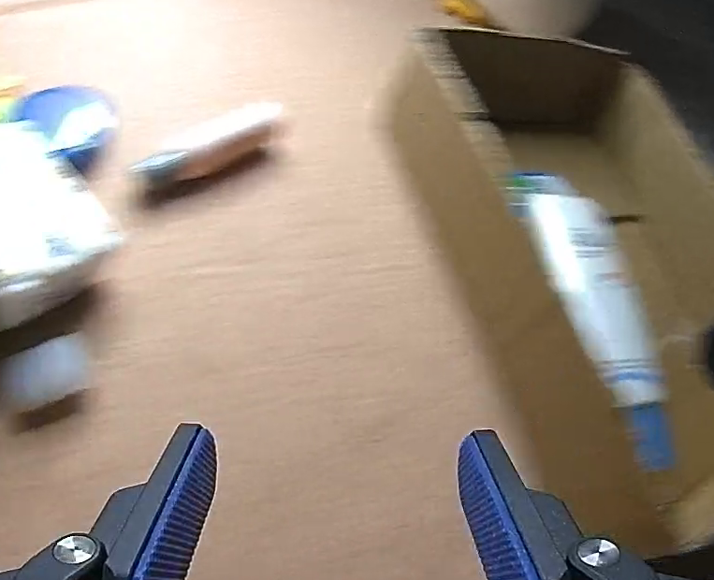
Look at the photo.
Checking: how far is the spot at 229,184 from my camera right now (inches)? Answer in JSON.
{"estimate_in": 10.0}

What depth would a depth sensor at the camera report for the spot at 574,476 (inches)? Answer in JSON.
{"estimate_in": 8.2}

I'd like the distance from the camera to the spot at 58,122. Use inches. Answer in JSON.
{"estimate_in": 8.9}

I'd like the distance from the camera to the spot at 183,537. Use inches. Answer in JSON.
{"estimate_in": 3.6}

